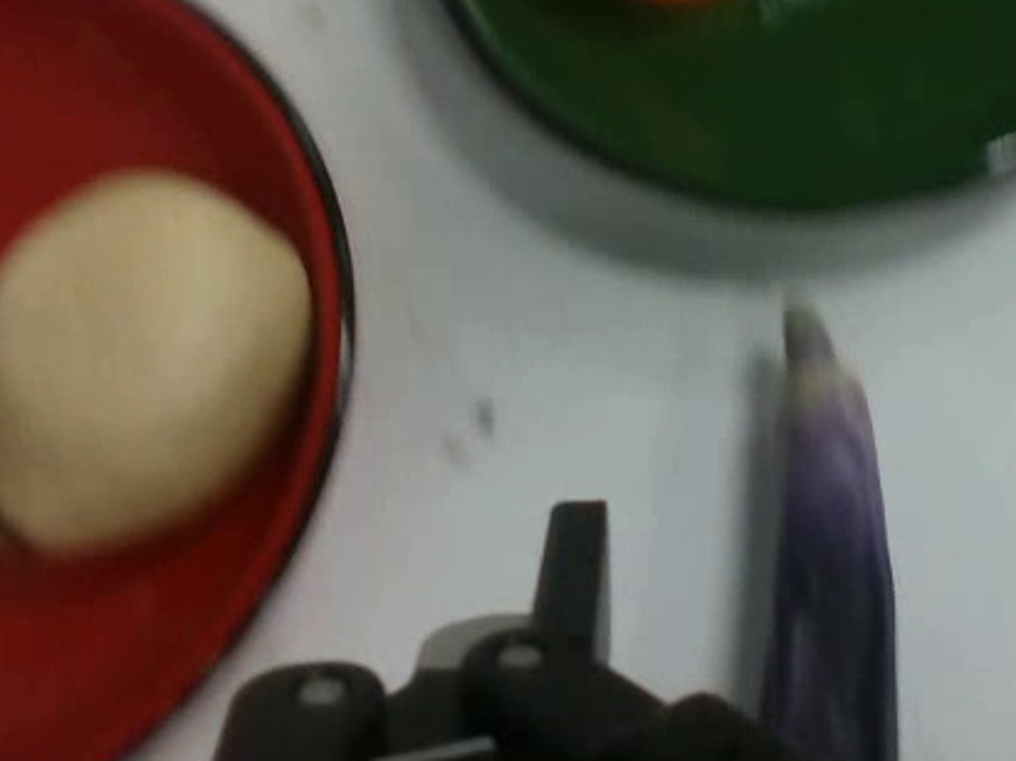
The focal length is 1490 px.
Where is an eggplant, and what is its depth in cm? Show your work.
Location: (826, 705)
Opposite edges: (779, 548), (886, 548)
Size in the image = 886 - 779 = 107 px
Physical size: about 2.6 cm
Distance = focal length * physical size / size in the image = 1490 * 2.6 / 107 = 36.2 cm
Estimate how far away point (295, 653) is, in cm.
38.0
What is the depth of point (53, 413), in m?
0.343
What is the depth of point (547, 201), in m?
0.420
